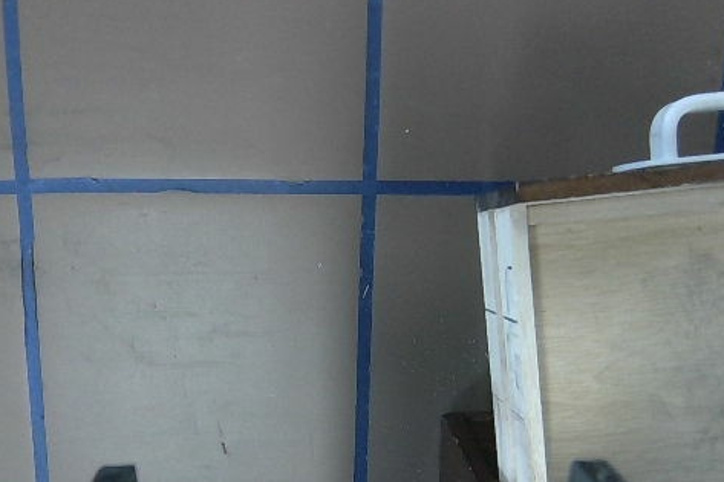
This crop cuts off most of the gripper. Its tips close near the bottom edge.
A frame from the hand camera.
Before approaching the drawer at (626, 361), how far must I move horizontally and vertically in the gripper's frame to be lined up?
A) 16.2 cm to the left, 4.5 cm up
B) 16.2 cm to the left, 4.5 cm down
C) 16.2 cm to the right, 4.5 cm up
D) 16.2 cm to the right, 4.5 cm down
D
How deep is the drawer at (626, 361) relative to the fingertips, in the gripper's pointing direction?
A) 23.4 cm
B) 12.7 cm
A
